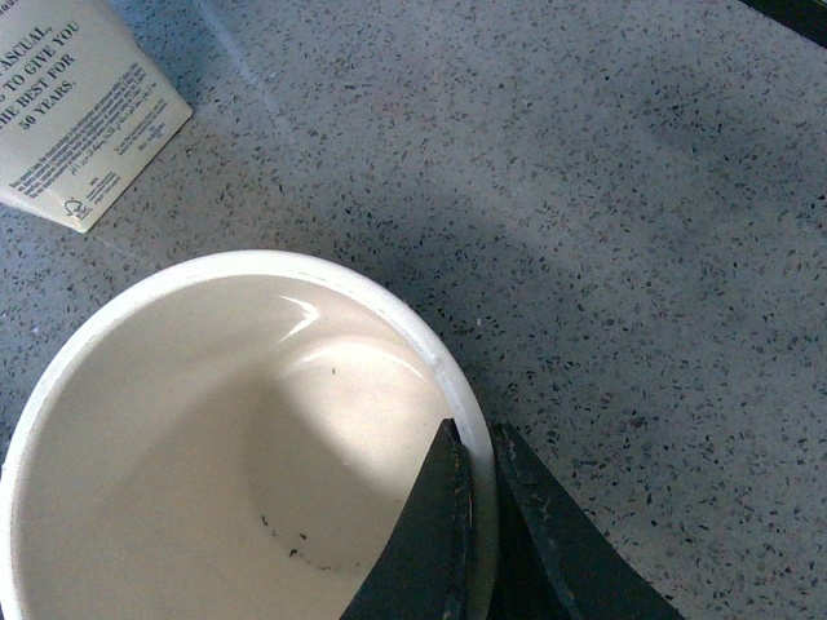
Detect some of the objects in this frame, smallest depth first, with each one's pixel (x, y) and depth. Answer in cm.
black plastic part: [421, 571]; 6.3 cm
black plastic part: [554, 563]; 6.4 cm
white cardboard box: [83, 110]; 18.0 cm

